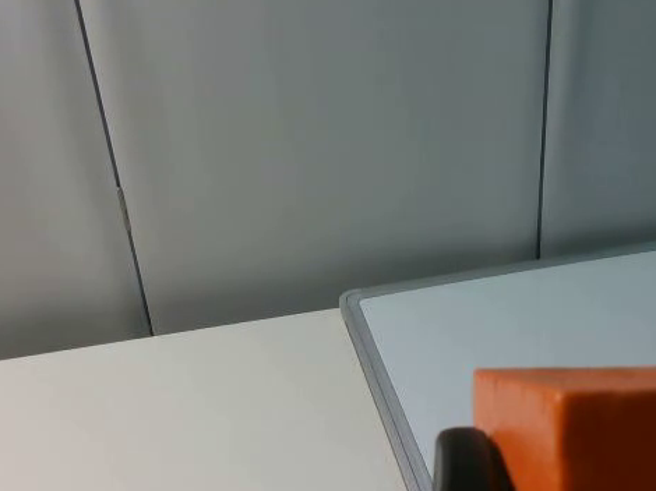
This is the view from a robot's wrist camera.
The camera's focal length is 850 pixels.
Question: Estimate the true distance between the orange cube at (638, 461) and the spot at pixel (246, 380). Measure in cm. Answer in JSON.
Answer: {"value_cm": 65.9}

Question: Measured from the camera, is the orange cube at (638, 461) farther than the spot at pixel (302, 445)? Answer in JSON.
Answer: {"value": false}

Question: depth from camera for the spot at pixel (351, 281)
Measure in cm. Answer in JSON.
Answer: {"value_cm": 86.9}

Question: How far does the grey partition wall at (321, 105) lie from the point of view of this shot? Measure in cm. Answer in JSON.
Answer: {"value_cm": 77.5}

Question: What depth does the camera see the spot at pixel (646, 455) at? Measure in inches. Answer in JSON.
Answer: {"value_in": 3.7}

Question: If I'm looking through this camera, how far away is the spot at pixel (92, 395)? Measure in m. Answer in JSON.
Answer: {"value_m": 0.738}

